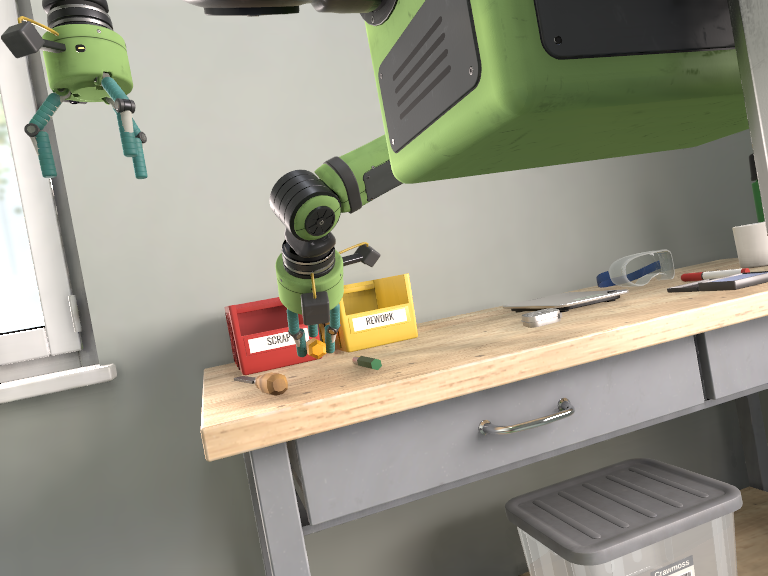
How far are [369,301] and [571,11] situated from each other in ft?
3.470

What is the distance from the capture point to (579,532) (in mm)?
1040

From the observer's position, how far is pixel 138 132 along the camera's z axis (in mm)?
671

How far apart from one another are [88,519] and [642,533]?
1.075 metres

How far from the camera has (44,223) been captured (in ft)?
3.907

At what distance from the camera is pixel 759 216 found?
137.2 centimetres

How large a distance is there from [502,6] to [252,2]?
139 millimetres

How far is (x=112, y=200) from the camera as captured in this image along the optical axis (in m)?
1.175

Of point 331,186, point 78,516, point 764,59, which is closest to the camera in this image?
point 764,59

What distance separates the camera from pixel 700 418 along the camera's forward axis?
162.8 cm

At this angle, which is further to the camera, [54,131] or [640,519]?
[54,131]

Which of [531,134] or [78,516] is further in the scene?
[78,516]

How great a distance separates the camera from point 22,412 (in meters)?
1.110

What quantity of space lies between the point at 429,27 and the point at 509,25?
64mm

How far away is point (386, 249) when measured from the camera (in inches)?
53.37

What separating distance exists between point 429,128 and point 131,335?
1049 millimetres

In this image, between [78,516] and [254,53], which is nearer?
[78,516]

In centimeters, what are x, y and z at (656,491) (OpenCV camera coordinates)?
(56.2, 42.0, 114.8)

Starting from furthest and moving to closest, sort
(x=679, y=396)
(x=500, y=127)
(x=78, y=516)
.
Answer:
(x=78, y=516) → (x=679, y=396) → (x=500, y=127)

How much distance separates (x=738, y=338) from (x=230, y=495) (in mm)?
1037

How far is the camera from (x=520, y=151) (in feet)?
1.085

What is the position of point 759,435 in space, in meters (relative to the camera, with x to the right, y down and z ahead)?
(1.059, 0.416, 1.571)

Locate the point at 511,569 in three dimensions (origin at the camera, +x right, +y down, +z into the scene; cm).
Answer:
(32.6, 72.0, 142.4)
